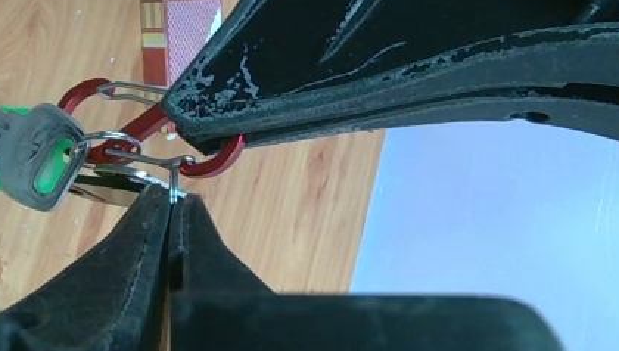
**Question:** Measure how far the keys @ 39,155 and pixel 612,195 are from each other.
1. 68.5 cm 2. 144.0 cm
**Answer:** 1

**Question:** depth of the keys @ 39,155
1. 31.4 cm 2. 68.2 cm 3. 14.4 cm
**Answer:** 3

**Question:** What is the distance between pixel 268,15 and pixel 498,137, measured point to point?
1. 36.6 cm 2. 67.4 cm
**Answer:** 2

**Question:** What's the distance from my viewpoint to pixel 332,331?
1. 2.4 cm 2. 3.6 cm 3. 1.6 cm
**Answer:** 2

**Question:** What is the depth value of pixel 604,248?
1. 154.3 cm 2. 335.9 cm 3. 70.9 cm 4. 731.1 cm
**Answer:** 3

**Question:** Tell me how much more distant pixel 498,137 is than pixel 361,83.
1. 127.6 cm 2. 64.3 cm
**Answer:** 2

